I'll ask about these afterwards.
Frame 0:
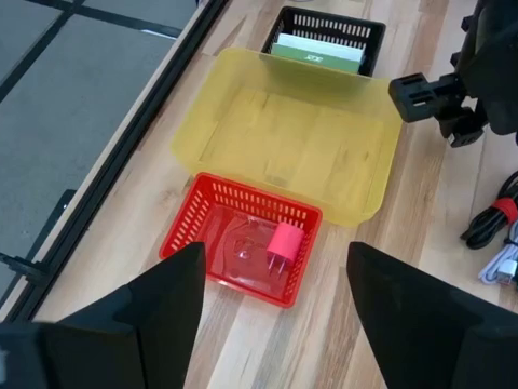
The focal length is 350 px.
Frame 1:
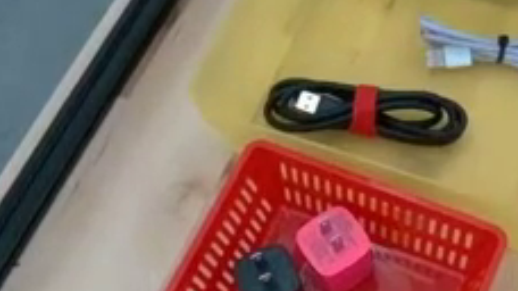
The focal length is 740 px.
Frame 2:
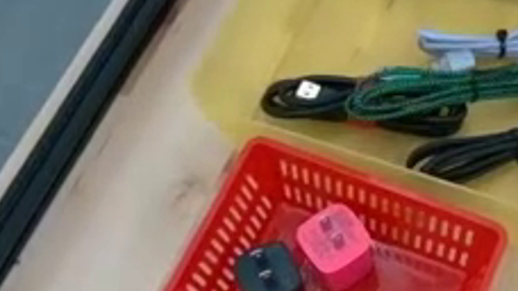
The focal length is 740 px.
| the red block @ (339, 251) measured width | 3.5 cm. |
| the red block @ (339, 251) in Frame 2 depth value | 40.0 cm. |
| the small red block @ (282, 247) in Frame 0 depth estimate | 39.4 cm. |
